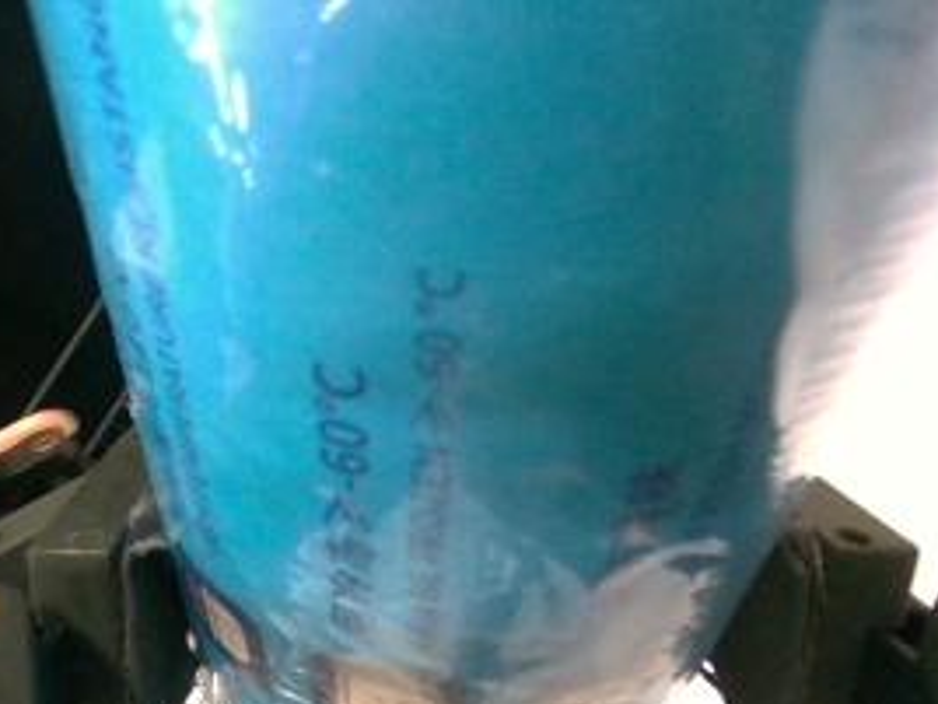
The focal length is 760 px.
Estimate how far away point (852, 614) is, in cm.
7.2
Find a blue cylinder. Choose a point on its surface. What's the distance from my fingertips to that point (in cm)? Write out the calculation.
Where the fingertips would meet: pixel (426, 464), depth ≈ 11.2 cm
Blue cylinder: pixel (435, 201), depth ≈ 4.2 cm
Forward = object depth - fingertip depth = 4.2 - 11.2 = -7.0 cm
Right of the fingertips ≈ -0.5 cm
Down from the fingertips ≈ -1.9 cm
Total distance = √(forward² + right² + down²) = √((-7.0)² + (-0.5)² + (-1.9)²) = 7.3 cm
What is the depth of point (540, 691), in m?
0.068
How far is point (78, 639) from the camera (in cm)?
7.3
